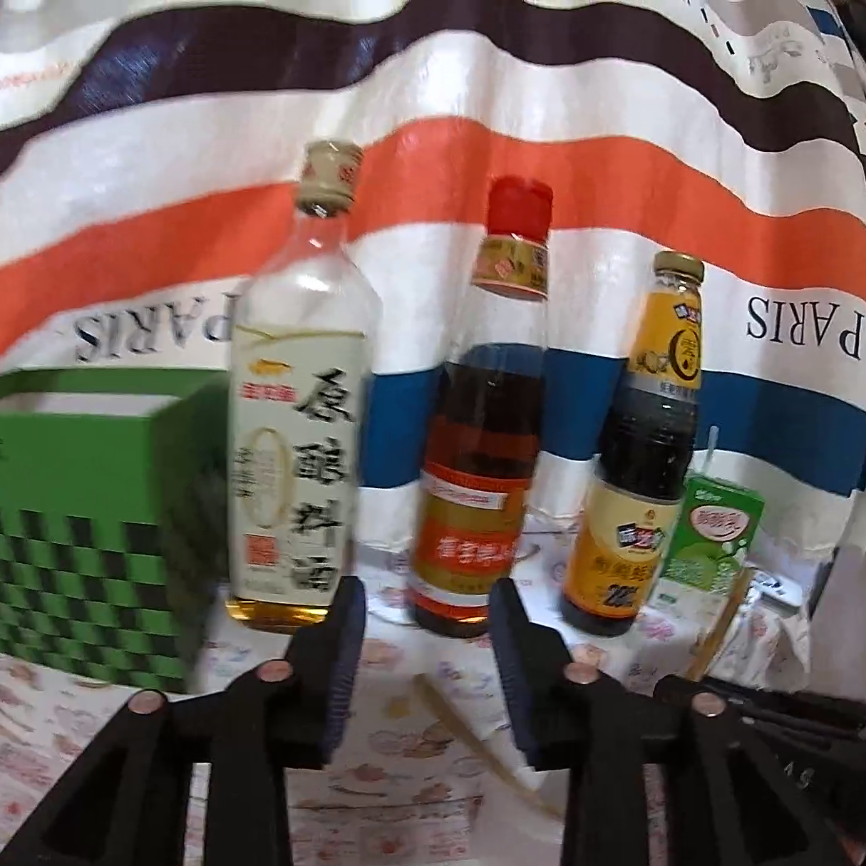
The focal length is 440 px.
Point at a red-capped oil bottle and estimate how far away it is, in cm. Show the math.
Pixel: (482, 448)
Edges: (438, 397), (541, 418)
Size in pixels = sqrt((541 - 438)**2 + (418 - 397)**2) = 105 px
Physical size ~ 5.4 cm
Depth = focal length * physical size / size in pixels = 440 * 5.4 / 105 = 22.6 cm
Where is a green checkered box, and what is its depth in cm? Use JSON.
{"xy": [66, 497], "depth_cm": 12.3}
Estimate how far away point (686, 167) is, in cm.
19.1
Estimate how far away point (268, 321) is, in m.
0.172
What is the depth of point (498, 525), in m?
0.222
